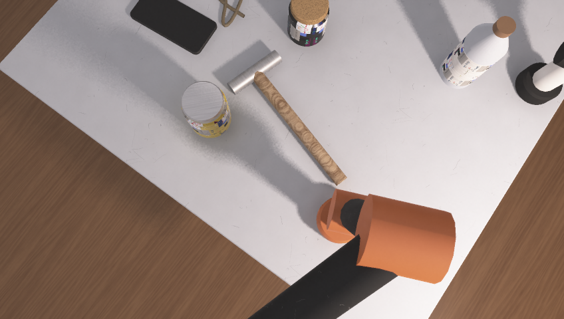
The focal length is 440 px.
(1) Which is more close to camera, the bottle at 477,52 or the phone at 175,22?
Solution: the bottle
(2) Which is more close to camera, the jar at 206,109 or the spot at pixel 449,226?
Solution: the spot at pixel 449,226
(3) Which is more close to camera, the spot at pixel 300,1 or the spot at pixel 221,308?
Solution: the spot at pixel 300,1
